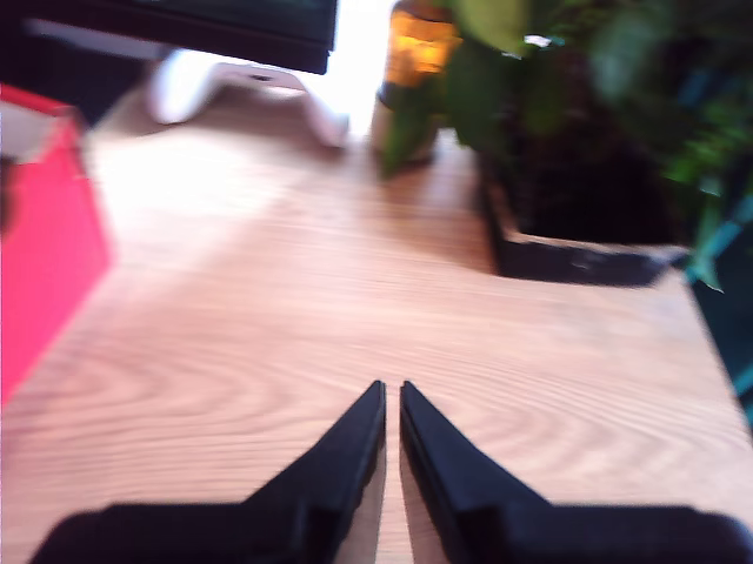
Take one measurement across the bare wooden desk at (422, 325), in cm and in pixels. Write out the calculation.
Physical size ~ 39.8 cm
Endpoints: (68, 327), (703, 325)
Size in the image = sqrt((703 - 68)**2 + (327 - 325)**2) = 635 px
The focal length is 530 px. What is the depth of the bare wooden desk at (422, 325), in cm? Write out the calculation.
Depth = focal length * physical size / size in the image = 530 * 39.8 / 635 = 33.2 cm
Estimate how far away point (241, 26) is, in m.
0.286
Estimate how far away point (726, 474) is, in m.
0.295
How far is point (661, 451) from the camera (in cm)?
29.9
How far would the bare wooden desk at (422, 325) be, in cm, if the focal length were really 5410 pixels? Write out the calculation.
Depth = focal length * physical size / size in the image = 5410 * 39.8 / 635 = 339.1 cm
